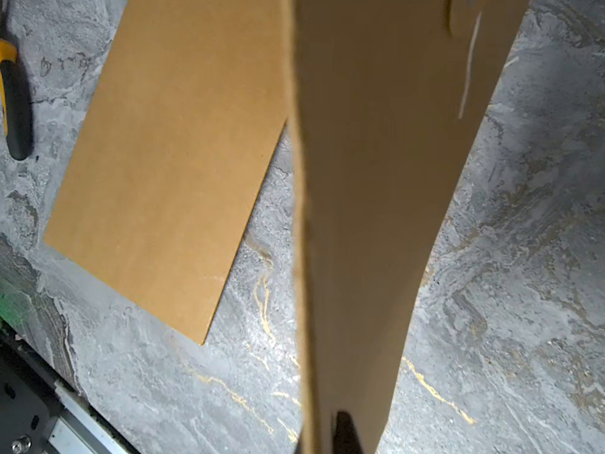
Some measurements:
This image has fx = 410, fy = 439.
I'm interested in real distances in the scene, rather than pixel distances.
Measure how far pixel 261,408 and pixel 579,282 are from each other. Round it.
That's roughly 21 centimetres.
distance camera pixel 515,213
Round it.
Estimated at 23 centimetres.
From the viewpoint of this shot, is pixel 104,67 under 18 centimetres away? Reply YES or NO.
NO
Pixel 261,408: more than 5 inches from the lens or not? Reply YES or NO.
YES
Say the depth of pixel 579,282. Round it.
Somewhere near 22 centimetres.
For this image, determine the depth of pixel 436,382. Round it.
Around 24 centimetres.
